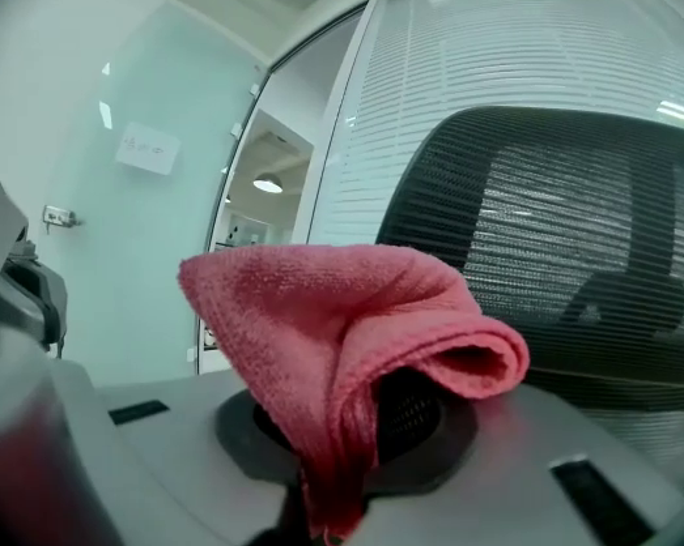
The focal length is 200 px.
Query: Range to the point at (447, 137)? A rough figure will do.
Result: Around 8 cm
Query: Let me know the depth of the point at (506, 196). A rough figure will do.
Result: Around 7 cm
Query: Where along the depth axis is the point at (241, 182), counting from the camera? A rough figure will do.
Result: Around 335 cm
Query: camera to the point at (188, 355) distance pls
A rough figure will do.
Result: Around 103 cm
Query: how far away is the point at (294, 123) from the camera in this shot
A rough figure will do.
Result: Around 146 cm
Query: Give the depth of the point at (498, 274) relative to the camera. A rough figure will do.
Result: Around 8 cm
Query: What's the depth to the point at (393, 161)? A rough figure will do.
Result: Around 33 cm
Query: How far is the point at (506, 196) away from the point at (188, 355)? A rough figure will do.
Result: Around 151 cm
